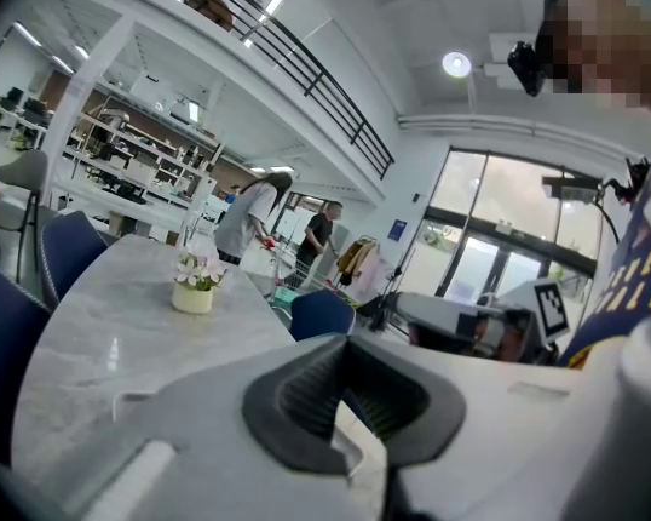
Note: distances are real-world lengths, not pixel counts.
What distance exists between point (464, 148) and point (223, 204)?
6663mm

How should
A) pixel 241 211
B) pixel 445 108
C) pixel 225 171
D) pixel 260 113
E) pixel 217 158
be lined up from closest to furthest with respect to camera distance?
pixel 241 211
pixel 217 158
pixel 260 113
pixel 445 108
pixel 225 171

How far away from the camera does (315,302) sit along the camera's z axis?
3.742 ft

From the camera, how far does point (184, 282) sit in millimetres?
460

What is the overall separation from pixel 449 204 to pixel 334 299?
3.860 metres

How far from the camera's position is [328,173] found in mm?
4324

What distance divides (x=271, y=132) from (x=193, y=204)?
238.1 centimetres

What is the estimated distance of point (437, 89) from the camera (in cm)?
311.3

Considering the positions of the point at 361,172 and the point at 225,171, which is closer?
the point at 361,172

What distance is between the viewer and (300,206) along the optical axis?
6.043 meters

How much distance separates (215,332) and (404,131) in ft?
19.945

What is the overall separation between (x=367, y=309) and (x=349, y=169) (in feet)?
9.222

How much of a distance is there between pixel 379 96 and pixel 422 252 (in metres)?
3.923

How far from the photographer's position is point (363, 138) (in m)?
3.548

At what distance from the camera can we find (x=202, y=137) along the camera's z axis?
1862 millimetres

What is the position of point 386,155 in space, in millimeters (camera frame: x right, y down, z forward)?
(1577, -2747, 4193)

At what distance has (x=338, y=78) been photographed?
2.665 m

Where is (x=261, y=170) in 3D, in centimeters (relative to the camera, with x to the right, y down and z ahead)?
(-210.7, -290.2, 543.4)

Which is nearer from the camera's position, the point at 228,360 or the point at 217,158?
the point at 228,360

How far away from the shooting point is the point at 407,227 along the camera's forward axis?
147.97 inches

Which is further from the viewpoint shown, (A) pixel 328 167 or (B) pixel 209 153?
(A) pixel 328 167

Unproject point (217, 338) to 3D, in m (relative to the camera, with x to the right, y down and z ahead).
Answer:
(-0.310, 0.225, 0.472)

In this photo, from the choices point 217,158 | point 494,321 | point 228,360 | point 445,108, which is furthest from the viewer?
point 445,108
